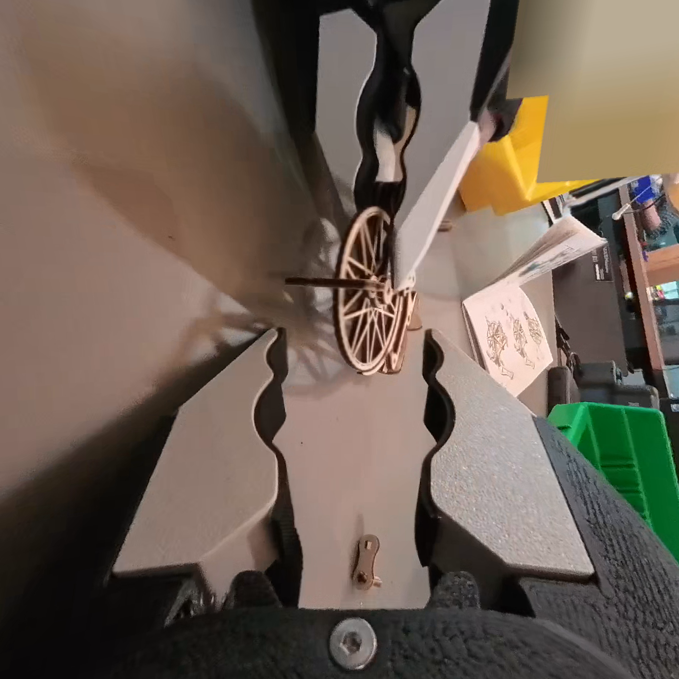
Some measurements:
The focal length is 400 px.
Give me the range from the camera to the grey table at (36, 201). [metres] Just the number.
0.107

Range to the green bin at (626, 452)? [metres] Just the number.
0.319

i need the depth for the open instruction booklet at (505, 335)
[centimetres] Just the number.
33.8

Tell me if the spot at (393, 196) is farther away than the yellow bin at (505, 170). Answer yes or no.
no

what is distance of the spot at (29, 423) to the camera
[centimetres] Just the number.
9.5

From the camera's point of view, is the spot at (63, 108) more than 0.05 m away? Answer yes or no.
yes

